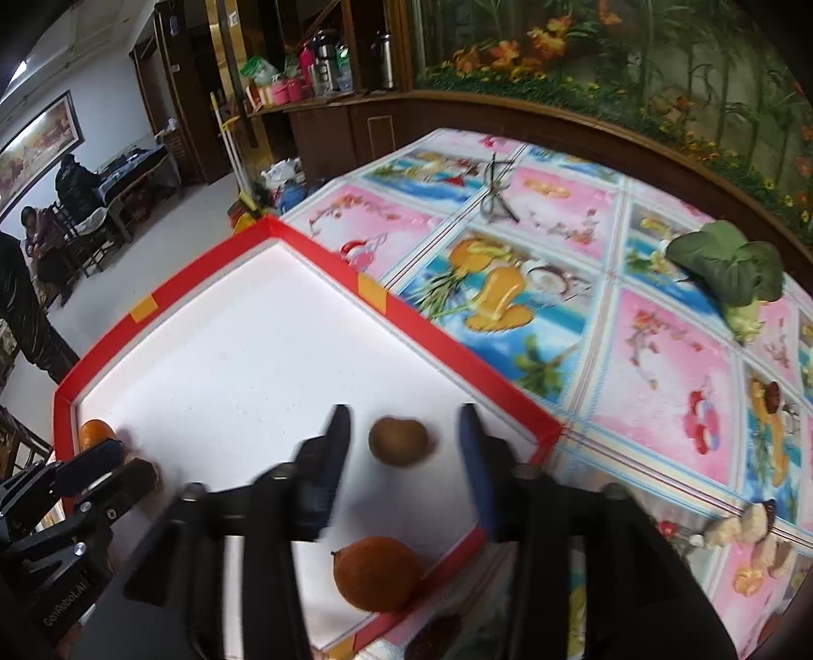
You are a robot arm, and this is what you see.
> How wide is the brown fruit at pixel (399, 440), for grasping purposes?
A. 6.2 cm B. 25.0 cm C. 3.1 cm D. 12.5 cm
C
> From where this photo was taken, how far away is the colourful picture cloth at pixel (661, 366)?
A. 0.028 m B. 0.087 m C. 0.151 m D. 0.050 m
C
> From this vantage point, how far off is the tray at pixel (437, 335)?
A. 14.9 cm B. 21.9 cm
A
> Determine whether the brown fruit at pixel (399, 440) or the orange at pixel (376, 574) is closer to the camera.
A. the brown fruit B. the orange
B
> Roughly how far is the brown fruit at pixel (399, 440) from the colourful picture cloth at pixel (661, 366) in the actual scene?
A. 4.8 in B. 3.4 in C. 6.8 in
C
